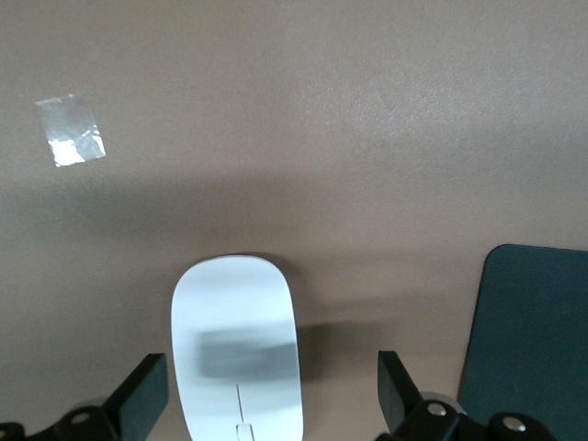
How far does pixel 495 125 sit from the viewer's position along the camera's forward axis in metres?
0.169

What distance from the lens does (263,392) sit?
0.171 metres

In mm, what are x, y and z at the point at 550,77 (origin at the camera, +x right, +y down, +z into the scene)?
(120, -69, 166)

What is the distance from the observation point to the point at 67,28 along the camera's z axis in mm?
157

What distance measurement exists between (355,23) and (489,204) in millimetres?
108

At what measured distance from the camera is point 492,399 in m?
0.194

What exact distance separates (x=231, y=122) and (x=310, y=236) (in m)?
0.066

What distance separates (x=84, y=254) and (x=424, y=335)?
0.178 metres

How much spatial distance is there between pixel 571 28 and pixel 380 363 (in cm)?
17.3

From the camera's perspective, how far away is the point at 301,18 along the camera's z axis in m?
0.159

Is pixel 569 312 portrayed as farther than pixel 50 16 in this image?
Yes

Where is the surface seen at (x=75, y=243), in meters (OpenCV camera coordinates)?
(-0.109, 0.010, 0.174)

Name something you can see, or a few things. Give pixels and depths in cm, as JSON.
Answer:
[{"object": "mouse", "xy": [240, 344], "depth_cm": 16.8}]

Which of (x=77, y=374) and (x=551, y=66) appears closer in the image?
(x=551, y=66)

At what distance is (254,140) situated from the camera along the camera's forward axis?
0.549 feet

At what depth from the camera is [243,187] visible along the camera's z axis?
17.1cm

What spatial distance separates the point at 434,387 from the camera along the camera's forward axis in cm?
19.3
